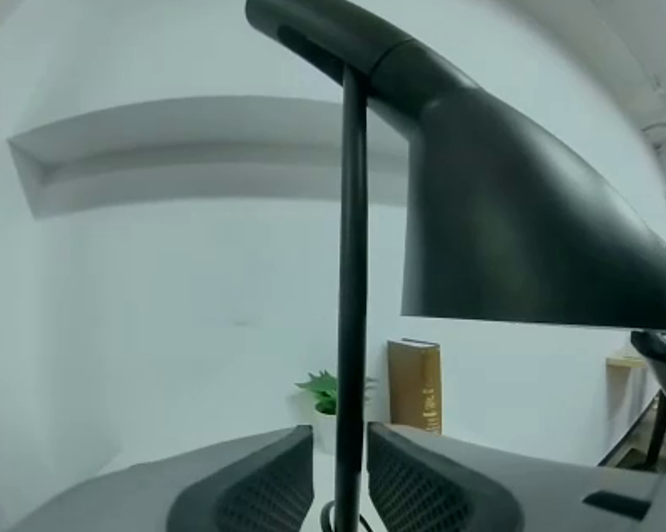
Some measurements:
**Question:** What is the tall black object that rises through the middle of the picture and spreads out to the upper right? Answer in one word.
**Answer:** lamp

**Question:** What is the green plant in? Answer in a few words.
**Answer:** a white pot

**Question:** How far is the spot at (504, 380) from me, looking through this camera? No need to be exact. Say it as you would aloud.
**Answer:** sixty-six centimetres

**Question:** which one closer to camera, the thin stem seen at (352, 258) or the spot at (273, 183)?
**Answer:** the thin stem seen at (352, 258)

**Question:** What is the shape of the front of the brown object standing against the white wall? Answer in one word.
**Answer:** rectangle

